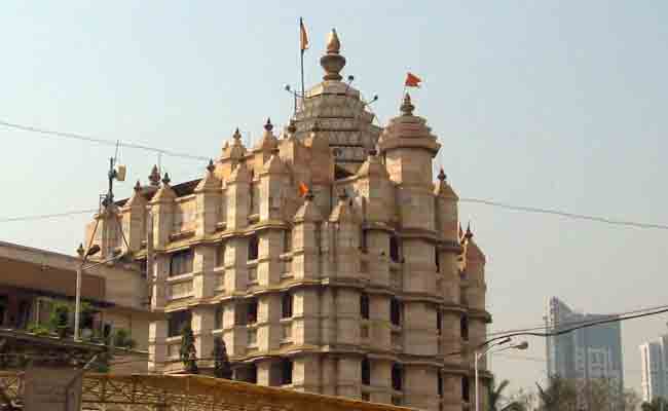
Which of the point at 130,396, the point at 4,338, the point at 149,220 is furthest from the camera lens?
the point at 149,220

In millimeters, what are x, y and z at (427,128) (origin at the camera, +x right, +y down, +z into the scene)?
(4933, -4061, 73438)

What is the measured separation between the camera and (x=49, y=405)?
33.2 meters

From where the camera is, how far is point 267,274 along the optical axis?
69875 mm

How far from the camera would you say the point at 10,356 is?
33.9 meters

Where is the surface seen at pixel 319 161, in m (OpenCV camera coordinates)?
(-0.80, -2.33, 74.00)

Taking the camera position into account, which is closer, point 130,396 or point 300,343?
point 130,396

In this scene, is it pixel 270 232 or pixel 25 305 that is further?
pixel 270 232

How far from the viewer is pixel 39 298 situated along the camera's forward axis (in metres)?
55.4

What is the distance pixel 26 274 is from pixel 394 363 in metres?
21.7

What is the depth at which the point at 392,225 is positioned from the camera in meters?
71.6

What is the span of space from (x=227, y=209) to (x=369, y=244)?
26.7 ft

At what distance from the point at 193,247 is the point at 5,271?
2018 cm

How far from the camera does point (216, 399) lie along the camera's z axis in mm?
39656

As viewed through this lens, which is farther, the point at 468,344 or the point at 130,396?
the point at 468,344

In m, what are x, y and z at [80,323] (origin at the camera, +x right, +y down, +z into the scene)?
(-9.94, 4.62, 54.31)

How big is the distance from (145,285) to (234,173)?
8.85 meters

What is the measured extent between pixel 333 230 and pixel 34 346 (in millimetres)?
36775

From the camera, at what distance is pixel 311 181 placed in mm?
73188

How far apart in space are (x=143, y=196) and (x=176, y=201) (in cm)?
312

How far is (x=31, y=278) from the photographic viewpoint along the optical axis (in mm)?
55500

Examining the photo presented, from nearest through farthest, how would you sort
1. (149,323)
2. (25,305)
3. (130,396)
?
1. (130,396)
2. (25,305)
3. (149,323)

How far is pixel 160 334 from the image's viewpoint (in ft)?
240
